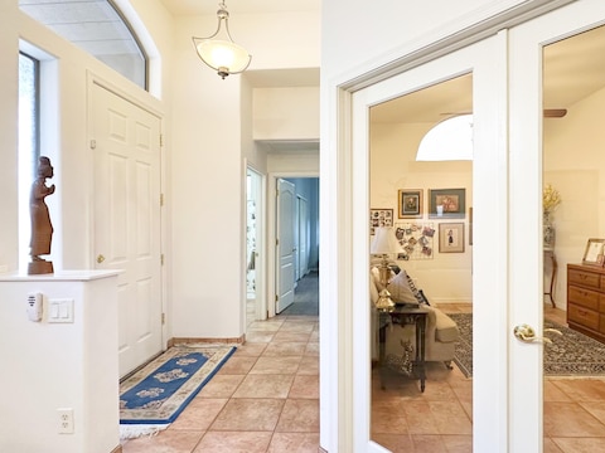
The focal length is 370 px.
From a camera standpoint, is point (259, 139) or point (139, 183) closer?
point (139, 183)

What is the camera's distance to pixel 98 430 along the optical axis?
195cm

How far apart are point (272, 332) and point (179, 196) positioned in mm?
2052

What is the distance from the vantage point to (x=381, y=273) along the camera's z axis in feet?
6.46

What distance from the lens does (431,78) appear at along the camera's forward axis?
1.68 m

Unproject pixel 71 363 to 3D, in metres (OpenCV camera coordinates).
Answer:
(-1.16, 0.69, 1.84)

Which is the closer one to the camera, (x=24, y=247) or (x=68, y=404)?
(x=68, y=404)

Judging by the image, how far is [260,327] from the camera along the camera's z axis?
496 centimetres

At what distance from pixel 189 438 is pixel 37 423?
2.81 feet

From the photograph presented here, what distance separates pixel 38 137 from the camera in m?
2.57

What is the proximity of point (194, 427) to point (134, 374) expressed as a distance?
1.19m

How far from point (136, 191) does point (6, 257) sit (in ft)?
4.88

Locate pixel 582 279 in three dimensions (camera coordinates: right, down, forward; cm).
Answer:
(103, 20, 138)

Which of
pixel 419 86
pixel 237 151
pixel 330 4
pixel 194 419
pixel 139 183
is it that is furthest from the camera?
pixel 237 151

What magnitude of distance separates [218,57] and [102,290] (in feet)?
6.73

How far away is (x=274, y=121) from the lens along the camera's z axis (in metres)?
4.74

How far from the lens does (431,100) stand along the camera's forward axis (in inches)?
67.8

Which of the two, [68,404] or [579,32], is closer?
[579,32]

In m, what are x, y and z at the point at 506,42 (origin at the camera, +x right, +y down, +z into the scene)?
(0.76, -0.69, 1.39)

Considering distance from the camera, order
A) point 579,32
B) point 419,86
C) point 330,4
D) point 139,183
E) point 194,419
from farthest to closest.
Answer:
point 139,183 → point 194,419 → point 330,4 → point 419,86 → point 579,32

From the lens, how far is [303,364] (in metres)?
3.60

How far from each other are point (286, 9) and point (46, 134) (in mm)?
2823

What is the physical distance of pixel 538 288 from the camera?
4.41 ft
